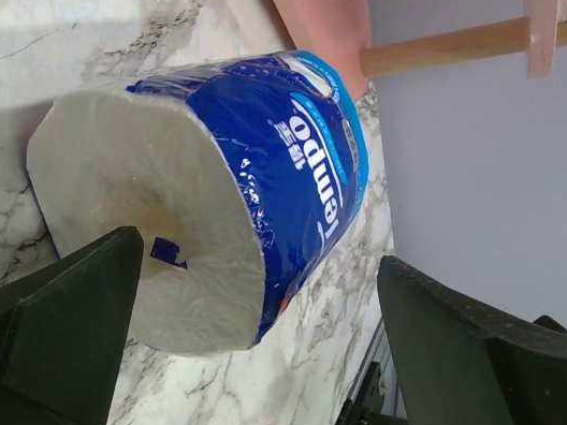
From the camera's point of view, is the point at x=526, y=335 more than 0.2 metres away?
no

